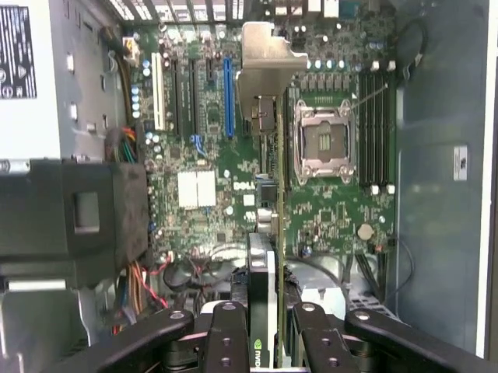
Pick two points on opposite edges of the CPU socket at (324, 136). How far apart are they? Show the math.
Physical size ≈ 8.4 cm
Opposite edges: (324, 107), (324, 176)
Size in the image = 176 − 107 = 69 px
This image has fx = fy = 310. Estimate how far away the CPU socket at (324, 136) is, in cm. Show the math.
Depth = focal length × physical size ÷ size in the image = 310 × 8.4 ÷ 69 = 37.7 cm
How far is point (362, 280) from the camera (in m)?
0.413
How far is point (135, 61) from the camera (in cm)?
34.4
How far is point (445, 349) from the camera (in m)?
0.080
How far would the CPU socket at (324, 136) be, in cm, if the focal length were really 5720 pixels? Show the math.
Depth = focal length × physical size ÷ size in the image = 5720 × 8.4 ÷ 69 = 696.3 cm
